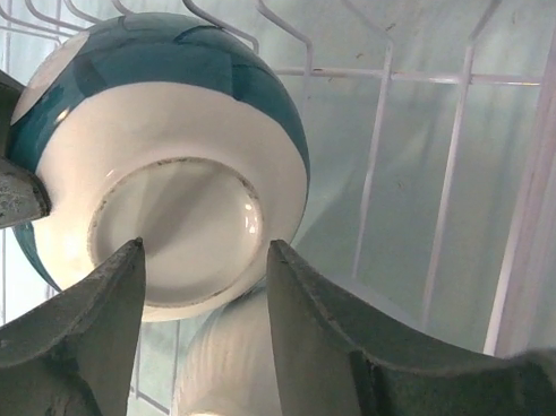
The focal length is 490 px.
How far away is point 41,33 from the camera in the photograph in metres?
0.345

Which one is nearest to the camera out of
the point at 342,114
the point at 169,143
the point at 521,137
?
the point at 169,143

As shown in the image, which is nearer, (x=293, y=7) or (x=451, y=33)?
(x=451, y=33)

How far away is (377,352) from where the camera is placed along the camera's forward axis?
7.1 centimetres

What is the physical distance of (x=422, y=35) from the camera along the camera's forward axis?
200mm

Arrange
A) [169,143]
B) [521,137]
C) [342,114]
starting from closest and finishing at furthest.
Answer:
[169,143]
[521,137]
[342,114]

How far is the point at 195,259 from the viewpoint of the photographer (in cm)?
15.3

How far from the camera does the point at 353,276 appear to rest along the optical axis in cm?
22.6

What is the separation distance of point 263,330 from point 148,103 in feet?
0.271

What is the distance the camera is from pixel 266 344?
16.1cm

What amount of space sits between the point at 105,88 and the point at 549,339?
17.5 cm

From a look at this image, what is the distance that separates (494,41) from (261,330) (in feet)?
0.439

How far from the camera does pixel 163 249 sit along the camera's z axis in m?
0.149

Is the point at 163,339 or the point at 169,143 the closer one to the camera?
the point at 169,143

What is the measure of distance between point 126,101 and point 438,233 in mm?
132

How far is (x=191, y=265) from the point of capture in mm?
154

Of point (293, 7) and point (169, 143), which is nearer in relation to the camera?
point (169, 143)

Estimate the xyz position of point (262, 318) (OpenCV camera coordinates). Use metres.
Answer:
(-0.006, 0.038, 0.170)

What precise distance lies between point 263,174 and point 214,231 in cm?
2.3

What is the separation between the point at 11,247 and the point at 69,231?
30.7cm

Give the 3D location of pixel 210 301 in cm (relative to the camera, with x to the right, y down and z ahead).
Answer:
(-2.3, 3.1, 16.1)

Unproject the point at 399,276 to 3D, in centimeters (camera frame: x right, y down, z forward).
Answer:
(5.0, 2.9, 21.5)

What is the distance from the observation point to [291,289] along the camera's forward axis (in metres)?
0.107
